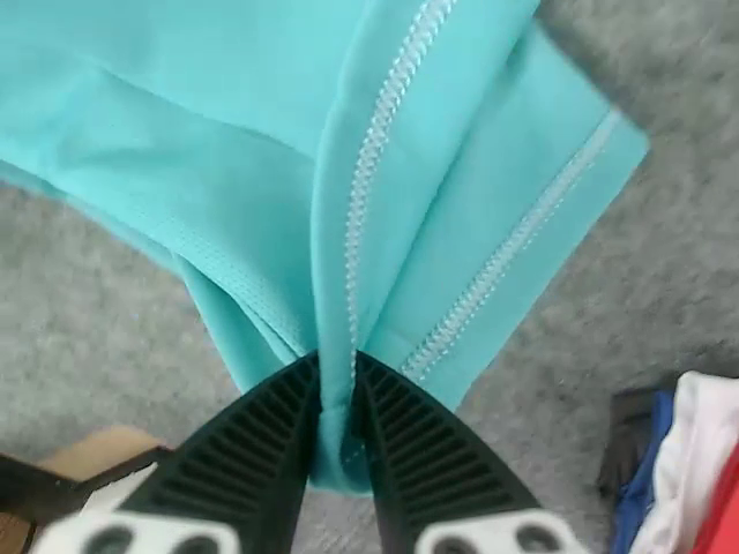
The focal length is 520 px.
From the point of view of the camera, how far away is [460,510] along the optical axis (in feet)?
0.27

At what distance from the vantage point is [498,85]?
15.2 cm

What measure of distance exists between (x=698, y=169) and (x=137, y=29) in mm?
181

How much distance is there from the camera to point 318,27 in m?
0.15

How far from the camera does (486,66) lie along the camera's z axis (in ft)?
0.48

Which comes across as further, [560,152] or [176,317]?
[176,317]

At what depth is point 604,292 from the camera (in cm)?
19.8

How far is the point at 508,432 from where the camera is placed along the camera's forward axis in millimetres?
236

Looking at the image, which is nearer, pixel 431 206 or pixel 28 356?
pixel 431 206

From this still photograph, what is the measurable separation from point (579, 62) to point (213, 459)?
0.15m

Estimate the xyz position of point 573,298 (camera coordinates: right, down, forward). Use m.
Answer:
(0.074, 0.008, 0.200)

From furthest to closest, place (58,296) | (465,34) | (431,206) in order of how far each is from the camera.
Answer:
(58,296), (431,206), (465,34)

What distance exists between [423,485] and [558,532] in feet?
0.07

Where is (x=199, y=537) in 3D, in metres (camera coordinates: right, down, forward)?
(-0.024, 0.035, 0.071)

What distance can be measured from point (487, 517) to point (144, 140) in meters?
0.15

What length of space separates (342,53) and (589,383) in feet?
0.54

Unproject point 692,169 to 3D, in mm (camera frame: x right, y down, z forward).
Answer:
(103, -36, 172)

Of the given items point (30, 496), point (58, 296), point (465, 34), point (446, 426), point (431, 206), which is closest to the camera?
point (446, 426)

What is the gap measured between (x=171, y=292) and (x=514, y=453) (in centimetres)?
16.8

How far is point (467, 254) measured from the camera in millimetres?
169

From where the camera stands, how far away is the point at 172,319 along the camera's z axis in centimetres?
21.7

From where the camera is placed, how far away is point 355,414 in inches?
4.84

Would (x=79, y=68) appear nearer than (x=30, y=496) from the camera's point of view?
Yes
